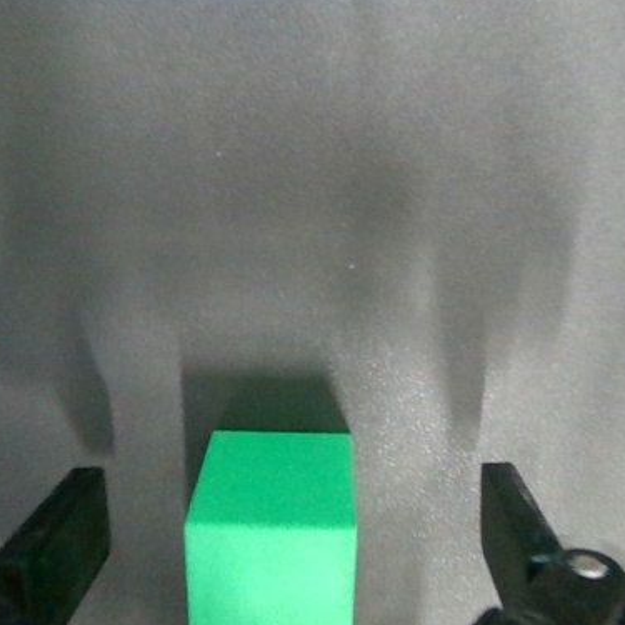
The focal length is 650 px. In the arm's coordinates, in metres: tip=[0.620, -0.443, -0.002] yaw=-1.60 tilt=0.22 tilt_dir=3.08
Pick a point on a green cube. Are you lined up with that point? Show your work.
Green cube: pixel (274, 540)
Where the gripper would land: (296, 508)
Gap right in the picture ≈ -0.001 m
Gap up in the picture ≈ 0.021 m, after correcting for the viewing angle (in raw pixels, the point is below the landing spot)
Picture right, in the arm's axes = (cos(yaw), sin(yaw)) = (cos(-1.60), sin(-1.60)) = (-0.029, -1.000)
Picture up, in the arm's axes = (-sin(yaw), cos(yaw)) = (1.000, -0.029)
Move = gap right × picture right + gap up × picture up = -0.001 × (-0.029, -1.000) + 0.021 × (1.000, -0.029) = (0.021, 0.000) m
New position = tip + move = (0.620, -0.443) + (0.021, 0.000) = (0.641, -0.443) m
Distance to move = √(0.021² + 0.000²) = 0.021 m
Lined up (within 0.02 m)? 0.021 ≥ 0.02, so no
